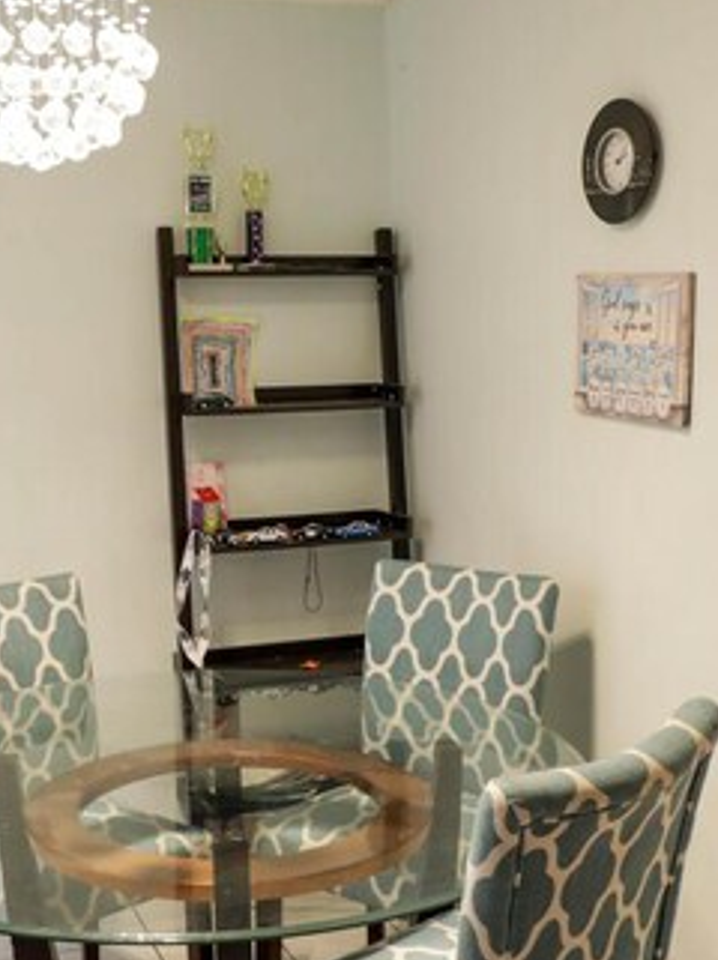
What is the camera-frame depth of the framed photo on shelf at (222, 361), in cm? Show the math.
Edge pixels: (217, 314), (217, 408)
Real size across the line of sight ≈ 26.3 cm
Size in pixels = 408 - 314 = 94 px
Focal length ≈ 1300 px
Distance from the camera = focal length × real size / size in pixels = 1300 × 26.3 / 94 = 363.7 cm
